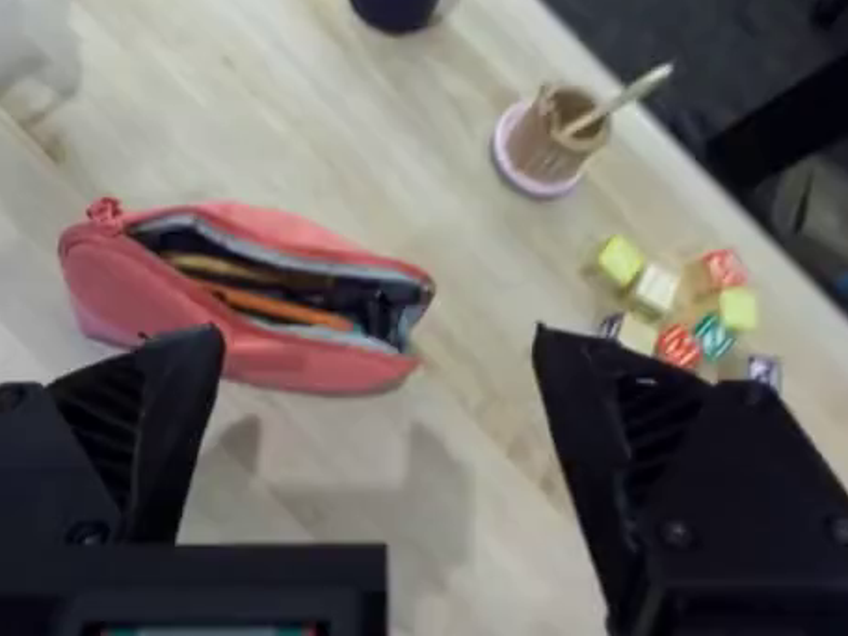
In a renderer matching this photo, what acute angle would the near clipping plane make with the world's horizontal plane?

21°.

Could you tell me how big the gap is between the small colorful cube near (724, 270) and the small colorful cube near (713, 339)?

1 inch.

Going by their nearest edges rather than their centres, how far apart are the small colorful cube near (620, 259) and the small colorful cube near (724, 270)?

2 inches.

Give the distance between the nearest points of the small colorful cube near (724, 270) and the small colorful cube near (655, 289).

1 inch.

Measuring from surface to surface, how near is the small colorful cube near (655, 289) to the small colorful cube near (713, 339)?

1 inch.

